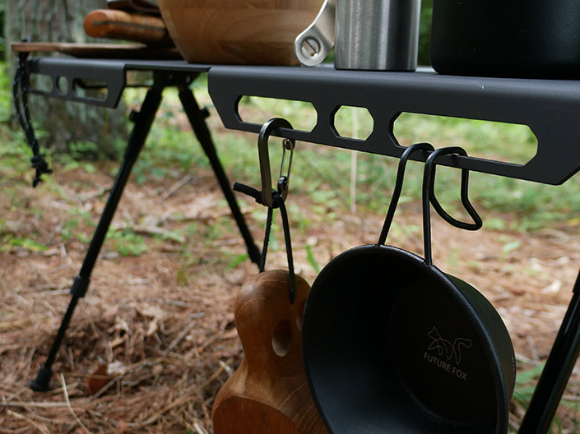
Input: what length is the black table leg located at column 104, row 224
In mm, please. Just the number.
Output: 320
Input: Looking at this photo, is the wooden bowl or the black paracord located at column 26, row 119 farther from where the picture was taken?
Output: black paracord
Input: From the image, estimate how long the black paracord located at column 26, row 119 really is. In mm, please. Just the number.
Output: 124
Input: Which has the larger distance to the camera, the black table leg located at column 104, row 224 or the black carabiner?
Output: black table leg
